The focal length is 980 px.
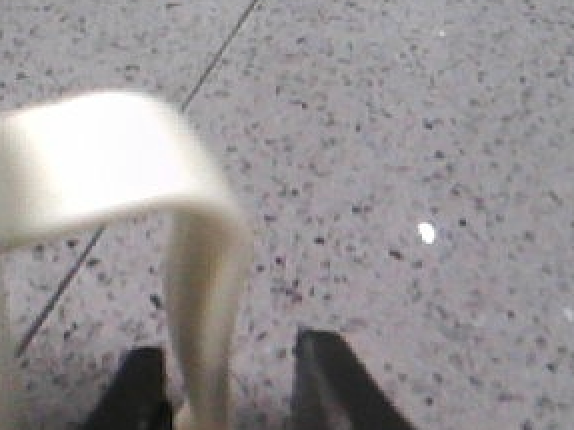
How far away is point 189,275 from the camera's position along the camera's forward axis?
0.113m

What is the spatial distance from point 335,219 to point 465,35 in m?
0.077

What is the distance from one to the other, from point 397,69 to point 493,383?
92mm

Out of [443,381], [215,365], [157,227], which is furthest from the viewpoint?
[157,227]

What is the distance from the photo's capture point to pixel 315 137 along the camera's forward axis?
0.225m

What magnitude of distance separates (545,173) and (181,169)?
0.471ft

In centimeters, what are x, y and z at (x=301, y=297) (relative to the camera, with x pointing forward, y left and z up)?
(19.2, -0.3, -1.6)

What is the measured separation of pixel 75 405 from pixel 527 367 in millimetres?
81

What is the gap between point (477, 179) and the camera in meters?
0.218

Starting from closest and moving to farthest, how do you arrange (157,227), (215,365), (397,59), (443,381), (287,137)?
(215,365)
(443,381)
(157,227)
(287,137)
(397,59)

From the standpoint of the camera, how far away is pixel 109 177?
8.9 centimetres

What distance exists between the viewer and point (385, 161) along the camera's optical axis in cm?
22.1

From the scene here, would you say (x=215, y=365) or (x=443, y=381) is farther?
(x=443, y=381)

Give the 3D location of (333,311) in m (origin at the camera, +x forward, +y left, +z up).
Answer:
(0.190, -0.009, -0.018)

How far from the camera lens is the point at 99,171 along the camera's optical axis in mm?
89

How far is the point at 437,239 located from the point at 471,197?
0.015 m

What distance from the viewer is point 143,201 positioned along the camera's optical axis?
8.9cm

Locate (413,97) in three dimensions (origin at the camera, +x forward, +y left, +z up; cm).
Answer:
(23.7, -3.0, 2.8)

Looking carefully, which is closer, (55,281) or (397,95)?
(55,281)

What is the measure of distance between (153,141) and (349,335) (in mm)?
100

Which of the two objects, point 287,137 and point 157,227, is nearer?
point 157,227

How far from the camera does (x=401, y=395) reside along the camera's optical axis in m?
0.178

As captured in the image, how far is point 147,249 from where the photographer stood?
0.651ft
